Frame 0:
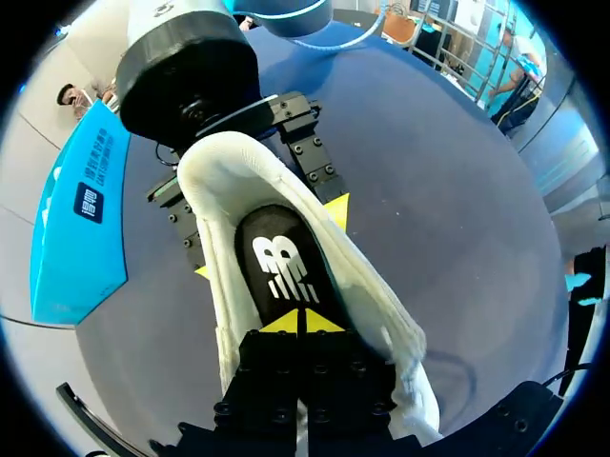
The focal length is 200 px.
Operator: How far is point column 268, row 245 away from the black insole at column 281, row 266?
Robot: The segment joining point column 268, row 245 and the black insole at column 281, row 266 has a length of 0.015 m.
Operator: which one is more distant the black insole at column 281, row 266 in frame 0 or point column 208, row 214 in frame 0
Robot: In terms of distance to the camera, between the black insole at column 281, row 266 in frame 0 and point column 208, row 214 in frame 0 the larger belongs to the black insole at column 281, row 266 in frame 0.
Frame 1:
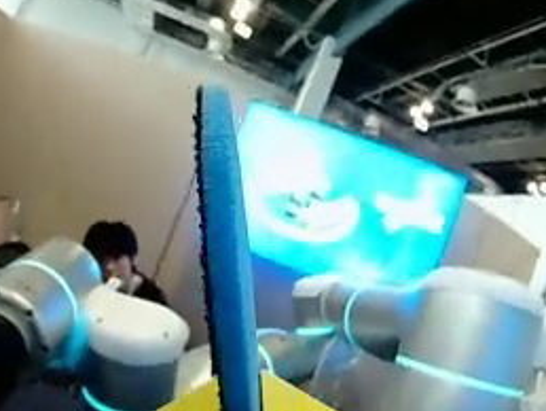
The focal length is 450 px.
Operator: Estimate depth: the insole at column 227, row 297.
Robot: Seen from the camera, the insole at column 227, row 297 lies at a depth of 0.085 m.
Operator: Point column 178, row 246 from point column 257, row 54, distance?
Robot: As the crow flies, point column 178, row 246 to point column 257, row 54 is 5.860 m.
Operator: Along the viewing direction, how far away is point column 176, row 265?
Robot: Point column 176, row 265 lies at roughly 2.183 m from the camera.
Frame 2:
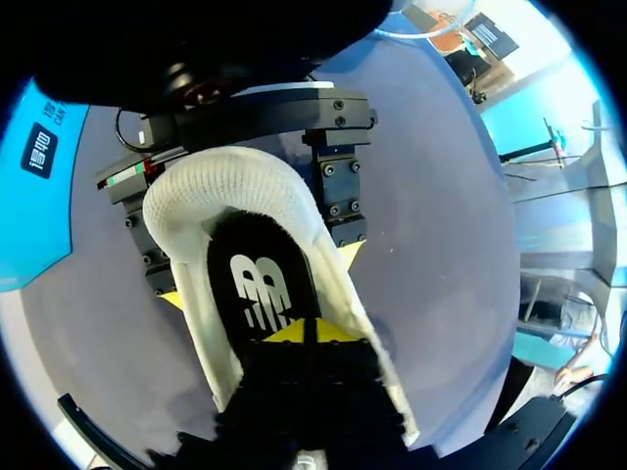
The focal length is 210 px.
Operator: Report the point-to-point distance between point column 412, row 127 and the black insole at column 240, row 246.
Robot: As the crow flies, point column 412, row 127 to the black insole at column 240, row 246 is 0.219 m.
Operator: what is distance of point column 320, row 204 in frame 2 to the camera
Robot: The camera is separated from point column 320, row 204 in frame 2 by 0.099 m.
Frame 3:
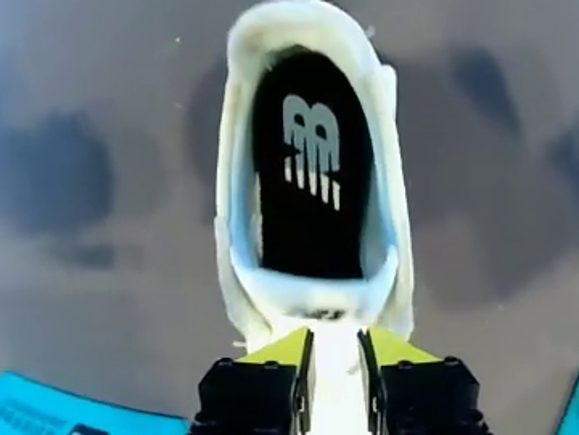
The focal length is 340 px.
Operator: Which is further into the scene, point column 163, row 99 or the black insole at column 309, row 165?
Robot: Comparing how far point column 163, row 99 and the black insole at column 309, row 165 are from the camera, the farther is point column 163, row 99.
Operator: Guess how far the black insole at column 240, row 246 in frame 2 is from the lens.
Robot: In camera coordinates, the black insole at column 240, row 246 in frame 2 has a depth of 0.116 m.
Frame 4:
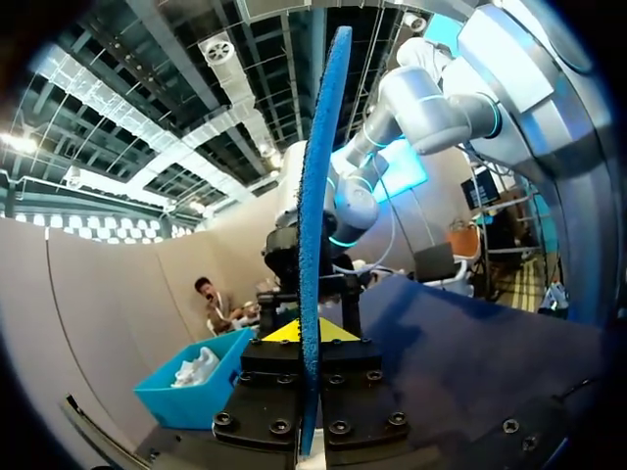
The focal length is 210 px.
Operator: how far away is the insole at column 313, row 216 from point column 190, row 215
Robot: As the crow flies, point column 190, row 215 to the insole at column 313, row 216 is 7.869 m.
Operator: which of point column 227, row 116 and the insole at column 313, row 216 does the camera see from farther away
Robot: When point column 227, row 116 and the insole at column 313, row 216 are compared by camera distance, the farther is point column 227, row 116.
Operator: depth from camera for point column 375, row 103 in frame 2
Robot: The depth of point column 375, row 103 in frame 2 is 0.184 m.
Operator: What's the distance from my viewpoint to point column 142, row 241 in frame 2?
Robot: From the lens, point column 142, row 241 in frame 2 is about 0.074 m away.
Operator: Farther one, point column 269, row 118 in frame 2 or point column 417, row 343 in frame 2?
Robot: Depth comparison of point column 269, row 118 in frame 2 and point column 417, row 343 in frame 2: the farther is point column 417, row 343 in frame 2.
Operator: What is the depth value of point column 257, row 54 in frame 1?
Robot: The picture puts point column 257, row 54 in frame 1 at a depth of 7.342 m.
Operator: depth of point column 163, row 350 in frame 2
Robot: The distance between the lens and point column 163, row 350 in frame 2 is 0.129 m.
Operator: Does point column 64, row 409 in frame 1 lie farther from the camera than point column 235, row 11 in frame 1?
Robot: no
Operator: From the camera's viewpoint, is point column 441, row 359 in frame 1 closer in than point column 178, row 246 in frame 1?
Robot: yes
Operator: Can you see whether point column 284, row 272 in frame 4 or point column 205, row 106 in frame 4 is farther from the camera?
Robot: Between point column 284, row 272 in frame 4 and point column 205, row 106 in frame 4, the object deeper in the scene is point column 205, row 106 in frame 4.
